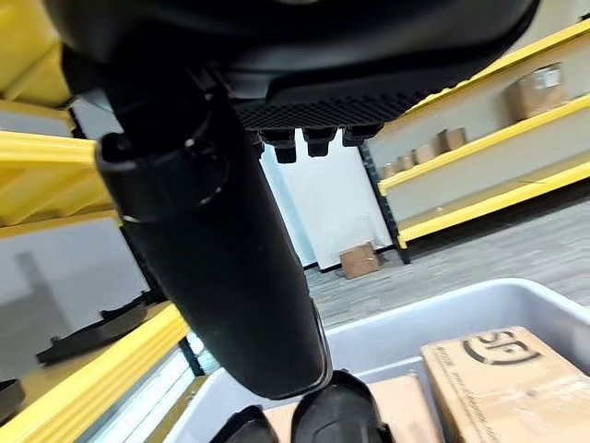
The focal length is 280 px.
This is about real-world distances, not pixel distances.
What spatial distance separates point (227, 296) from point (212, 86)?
0.145ft

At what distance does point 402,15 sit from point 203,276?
0.201ft

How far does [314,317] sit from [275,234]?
0.03 metres

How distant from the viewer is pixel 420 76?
52mm

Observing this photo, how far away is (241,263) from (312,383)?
52 millimetres

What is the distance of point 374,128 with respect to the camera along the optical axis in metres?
0.10

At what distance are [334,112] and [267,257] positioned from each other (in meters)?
0.04

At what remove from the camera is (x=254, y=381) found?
0.08 meters

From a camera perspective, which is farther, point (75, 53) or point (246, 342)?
point (246, 342)

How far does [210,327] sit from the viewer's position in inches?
2.68

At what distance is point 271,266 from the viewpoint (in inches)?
2.58

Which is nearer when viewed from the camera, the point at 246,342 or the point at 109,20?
the point at 109,20

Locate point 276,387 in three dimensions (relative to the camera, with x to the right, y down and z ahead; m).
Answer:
(-0.005, 0.047, 0.083)

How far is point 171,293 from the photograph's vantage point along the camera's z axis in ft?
0.21

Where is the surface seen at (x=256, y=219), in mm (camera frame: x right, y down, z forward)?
(-8, -2, 61)

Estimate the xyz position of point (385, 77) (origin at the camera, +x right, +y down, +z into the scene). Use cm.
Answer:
(1.8, -2.9, 5.3)

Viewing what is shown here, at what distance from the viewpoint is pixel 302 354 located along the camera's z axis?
0.08 m

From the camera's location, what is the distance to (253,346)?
7.3 cm

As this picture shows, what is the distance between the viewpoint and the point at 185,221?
55 mm

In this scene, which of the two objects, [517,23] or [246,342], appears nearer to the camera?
[517,23]

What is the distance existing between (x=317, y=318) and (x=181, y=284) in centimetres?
4.5
